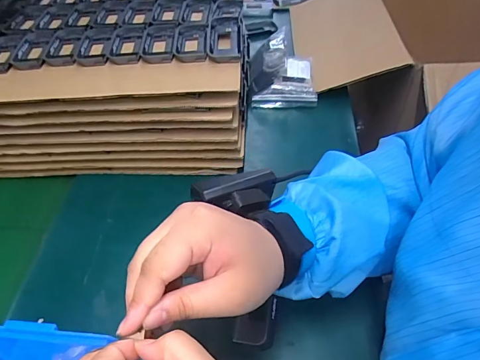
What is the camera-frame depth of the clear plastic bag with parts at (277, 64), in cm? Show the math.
Edges: (284, 26), (283, 108)
Actual size across the view ≈ 12.2 cm
Size in pixels = √((284 - 283)² + (108 - 26)²) = 82 px
Focal length ≈ 370 px
Distance from the camera = focal length · actual size / size in pixels = 370 · 12.2 / 82 = 55.0 cm
